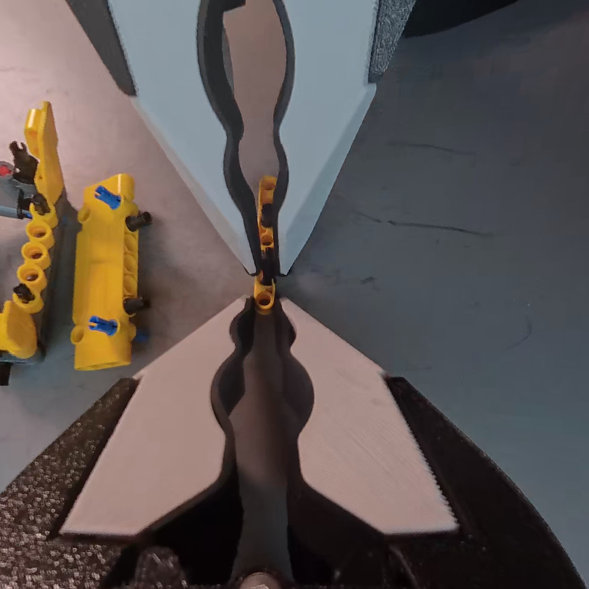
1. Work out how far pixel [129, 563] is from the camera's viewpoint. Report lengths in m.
Approx. 0.054 metres
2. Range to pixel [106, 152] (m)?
Approx. 0.177 metres
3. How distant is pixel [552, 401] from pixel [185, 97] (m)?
Approx. 0.158 metres
